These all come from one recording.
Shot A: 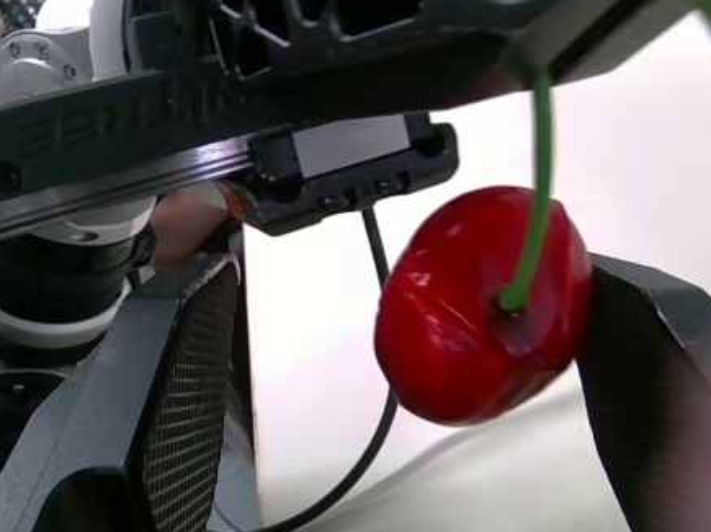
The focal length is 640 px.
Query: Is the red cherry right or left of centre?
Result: right
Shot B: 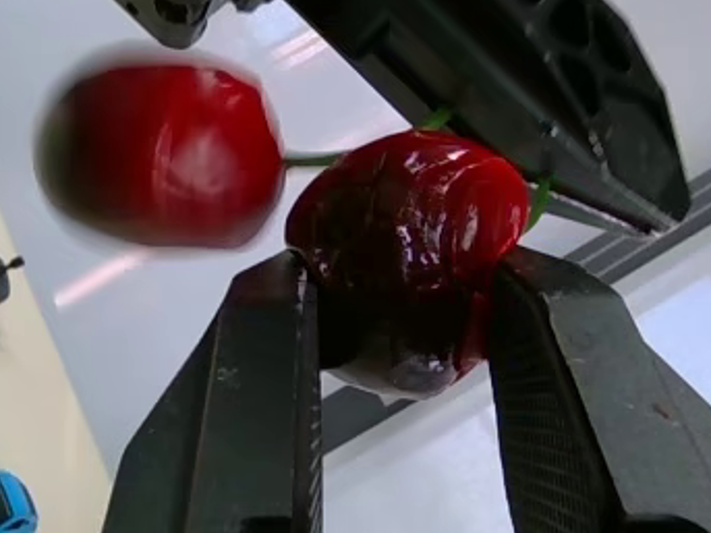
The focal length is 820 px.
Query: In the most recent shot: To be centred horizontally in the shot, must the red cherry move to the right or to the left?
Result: right
